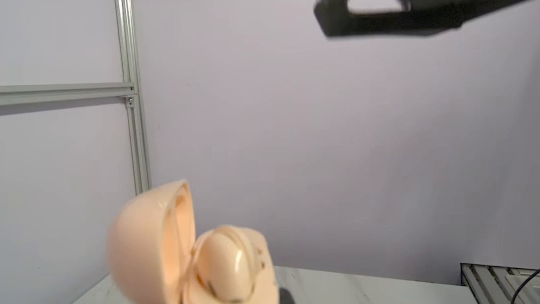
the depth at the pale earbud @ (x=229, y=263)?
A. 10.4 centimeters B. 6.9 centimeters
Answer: B
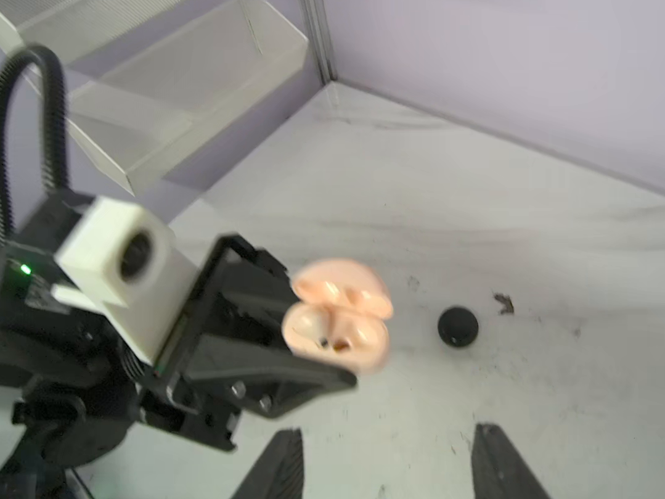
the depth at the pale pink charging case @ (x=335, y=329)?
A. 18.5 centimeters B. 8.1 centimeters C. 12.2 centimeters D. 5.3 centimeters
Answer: A
